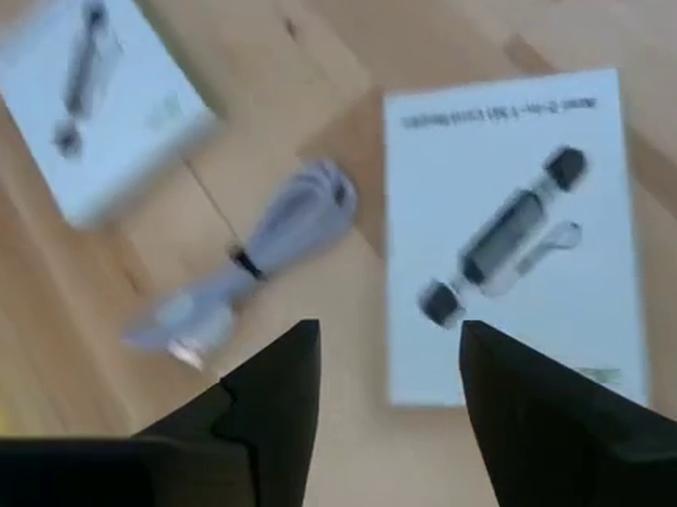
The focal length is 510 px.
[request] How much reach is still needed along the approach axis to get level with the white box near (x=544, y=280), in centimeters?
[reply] 6.1 cm
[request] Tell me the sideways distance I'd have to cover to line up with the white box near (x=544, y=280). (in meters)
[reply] 0.056 m right
